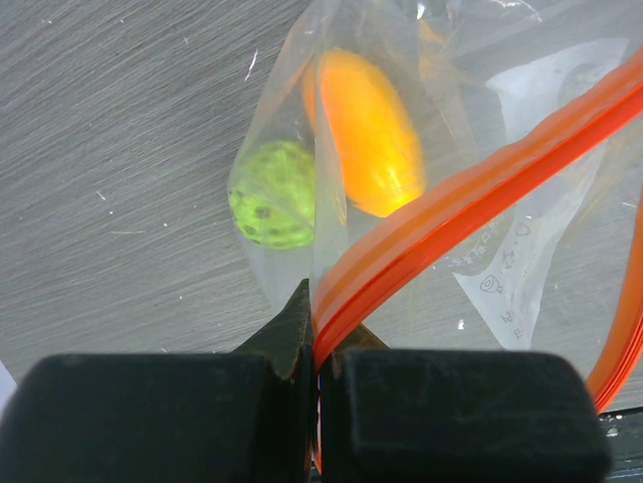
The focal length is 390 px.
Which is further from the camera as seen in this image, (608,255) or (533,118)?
(608,255)

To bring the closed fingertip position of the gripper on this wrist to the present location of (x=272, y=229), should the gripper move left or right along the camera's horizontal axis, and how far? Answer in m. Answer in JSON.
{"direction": "left", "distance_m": 0.035}

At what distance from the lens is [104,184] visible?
357 millimetres

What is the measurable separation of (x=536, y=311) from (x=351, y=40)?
25.3 cm

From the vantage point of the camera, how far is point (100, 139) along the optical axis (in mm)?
344

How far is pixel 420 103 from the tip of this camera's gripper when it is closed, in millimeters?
189

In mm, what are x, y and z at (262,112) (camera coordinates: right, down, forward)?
(-46, -102, 308)

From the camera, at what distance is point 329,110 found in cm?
27.1

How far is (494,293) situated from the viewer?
31.8cm

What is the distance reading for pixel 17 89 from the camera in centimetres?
34.3

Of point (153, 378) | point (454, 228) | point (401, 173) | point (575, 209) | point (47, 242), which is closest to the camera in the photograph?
point (153, 378)

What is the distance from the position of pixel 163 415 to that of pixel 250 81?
1.011 ft

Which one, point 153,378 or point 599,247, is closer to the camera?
point 153,378

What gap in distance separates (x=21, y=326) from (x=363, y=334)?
49.2 centimetres

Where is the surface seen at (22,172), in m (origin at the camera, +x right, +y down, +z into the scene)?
(-0.284, -0.067, 0.370)

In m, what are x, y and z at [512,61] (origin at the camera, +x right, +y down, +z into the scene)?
(0.130, -0.123, 0.265)

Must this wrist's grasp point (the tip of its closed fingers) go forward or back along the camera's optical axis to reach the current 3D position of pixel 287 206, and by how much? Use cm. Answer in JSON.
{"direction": "forward", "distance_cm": 14.0}

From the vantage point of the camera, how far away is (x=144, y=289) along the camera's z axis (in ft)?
1.267

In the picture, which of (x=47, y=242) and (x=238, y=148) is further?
(x=47, y=242)

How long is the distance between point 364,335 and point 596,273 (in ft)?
0.946

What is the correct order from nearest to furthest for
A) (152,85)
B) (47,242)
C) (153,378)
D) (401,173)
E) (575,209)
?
1. (153,378)
2. (401,173)
3. (575,209)
4. (152,85)
5. (47,242)

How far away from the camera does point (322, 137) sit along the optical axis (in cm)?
28.0

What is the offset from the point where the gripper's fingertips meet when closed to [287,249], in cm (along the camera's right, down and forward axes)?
(-2.5, -1.2, 16.8)

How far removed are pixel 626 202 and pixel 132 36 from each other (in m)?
0.394

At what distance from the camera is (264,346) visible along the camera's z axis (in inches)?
3.40

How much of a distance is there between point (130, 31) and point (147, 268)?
20.4 cm

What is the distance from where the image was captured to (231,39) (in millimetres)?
296
